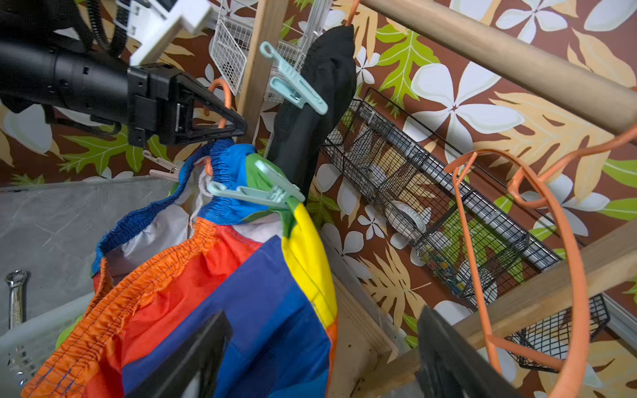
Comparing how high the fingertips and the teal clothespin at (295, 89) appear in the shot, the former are lower.
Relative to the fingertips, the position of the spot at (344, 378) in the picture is lower.
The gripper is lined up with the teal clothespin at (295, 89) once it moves 3 centimeters to the left and 8 centimeters up.
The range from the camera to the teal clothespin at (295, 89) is 21 centimeters.
